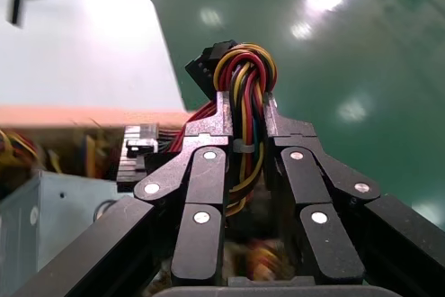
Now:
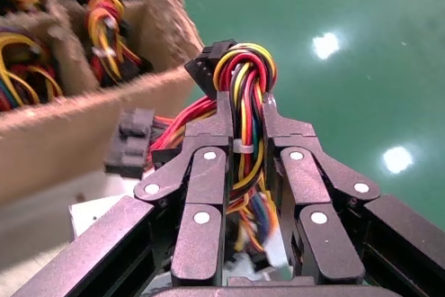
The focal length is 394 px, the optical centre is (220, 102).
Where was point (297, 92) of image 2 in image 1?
hidden
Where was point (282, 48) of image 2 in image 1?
hidden
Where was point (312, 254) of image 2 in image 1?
on the gripper
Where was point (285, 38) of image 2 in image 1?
hidden
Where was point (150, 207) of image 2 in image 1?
on the gripper
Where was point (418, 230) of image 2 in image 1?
on the gripper
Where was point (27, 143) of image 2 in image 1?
out of view
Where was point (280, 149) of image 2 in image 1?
on the gripper
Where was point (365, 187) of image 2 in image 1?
on the gripper
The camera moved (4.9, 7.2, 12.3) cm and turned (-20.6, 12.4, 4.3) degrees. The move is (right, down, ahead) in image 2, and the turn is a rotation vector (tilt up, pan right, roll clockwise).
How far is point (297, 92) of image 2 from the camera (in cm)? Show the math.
Match in image 1: hidden, so can't triangulate
Estimated depth ~ 188.1 cm
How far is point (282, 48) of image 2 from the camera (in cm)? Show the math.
Match in image 1: hidden, so can't triangulate
Estimated depth ~ 197.2 cm
